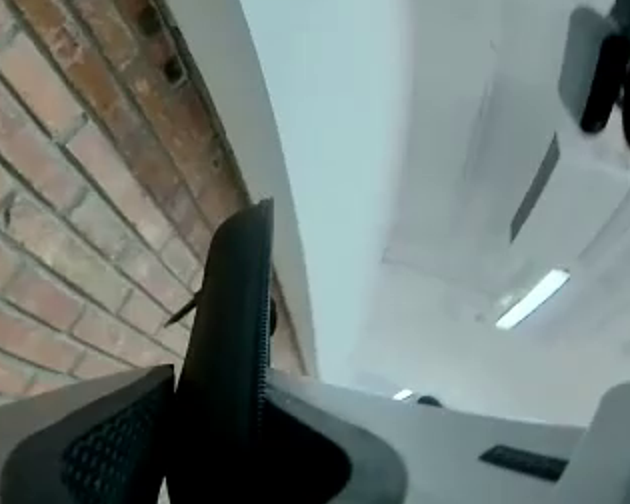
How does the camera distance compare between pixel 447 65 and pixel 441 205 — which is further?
pixel 441 205

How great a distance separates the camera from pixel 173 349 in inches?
22.22

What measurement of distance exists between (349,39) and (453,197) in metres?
2.371

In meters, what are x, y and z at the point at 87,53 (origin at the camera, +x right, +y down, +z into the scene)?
(-0.228, -0.220, 0.220)

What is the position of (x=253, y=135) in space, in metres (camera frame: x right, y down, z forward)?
(-0.081, -0.169, 0.414)

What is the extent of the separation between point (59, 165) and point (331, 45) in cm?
48.4

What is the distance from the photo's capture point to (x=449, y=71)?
180.0 cm

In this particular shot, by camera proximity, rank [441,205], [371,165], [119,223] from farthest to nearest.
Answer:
[441,205] > [371,165] > [119,223]

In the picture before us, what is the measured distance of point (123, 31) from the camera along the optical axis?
251mm

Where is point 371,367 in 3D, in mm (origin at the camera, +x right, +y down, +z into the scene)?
(944, 1806, 5003)

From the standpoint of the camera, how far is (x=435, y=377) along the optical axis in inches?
176.60

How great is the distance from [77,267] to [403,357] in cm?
487.6

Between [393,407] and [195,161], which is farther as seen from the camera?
[195,161]

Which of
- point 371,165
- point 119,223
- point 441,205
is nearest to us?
point 119,223

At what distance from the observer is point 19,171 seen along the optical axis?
19.3 centimetres

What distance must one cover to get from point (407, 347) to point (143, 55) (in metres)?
4.795

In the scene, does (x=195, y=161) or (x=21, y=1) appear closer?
(x=21, y=1)

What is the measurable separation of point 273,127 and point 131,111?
0.190 m

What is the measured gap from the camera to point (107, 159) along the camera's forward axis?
293 millimetres

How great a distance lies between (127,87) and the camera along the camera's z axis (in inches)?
11.23

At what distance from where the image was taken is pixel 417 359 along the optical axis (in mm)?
4530

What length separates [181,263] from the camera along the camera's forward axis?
501 mm

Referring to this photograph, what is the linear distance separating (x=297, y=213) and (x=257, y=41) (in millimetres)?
305
